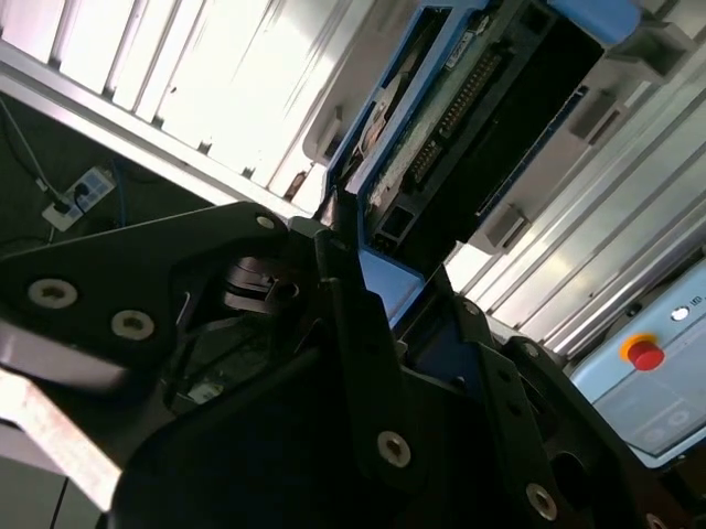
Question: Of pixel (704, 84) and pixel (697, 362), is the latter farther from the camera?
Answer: yes

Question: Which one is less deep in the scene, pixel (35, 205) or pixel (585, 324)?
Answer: pixel (585, 324)

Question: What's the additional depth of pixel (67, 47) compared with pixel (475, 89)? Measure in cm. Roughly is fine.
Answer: 20 cm

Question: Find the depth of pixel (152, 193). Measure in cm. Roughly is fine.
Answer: 124 cm

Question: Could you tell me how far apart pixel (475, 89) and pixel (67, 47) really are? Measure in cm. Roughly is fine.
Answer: 34 cm

